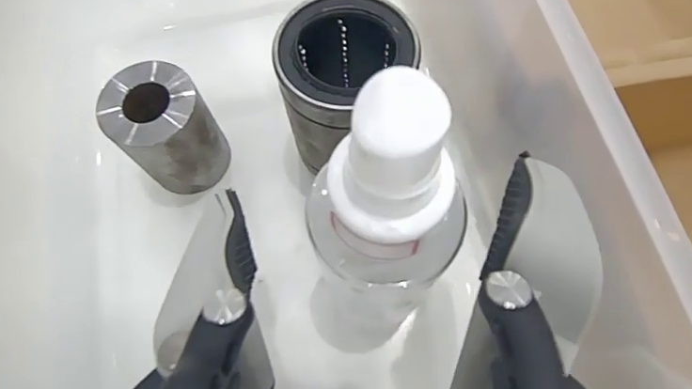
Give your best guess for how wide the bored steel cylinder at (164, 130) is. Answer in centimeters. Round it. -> I'd estimate 4 centimeters.
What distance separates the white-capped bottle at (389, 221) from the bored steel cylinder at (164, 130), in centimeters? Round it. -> ~12 centimeters
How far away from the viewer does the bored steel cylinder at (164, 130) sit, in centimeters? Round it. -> Roughly 17 centimeters.
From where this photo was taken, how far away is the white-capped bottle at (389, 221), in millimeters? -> The white-capped bottle at (389, 221) sits about 90 millimeters away.
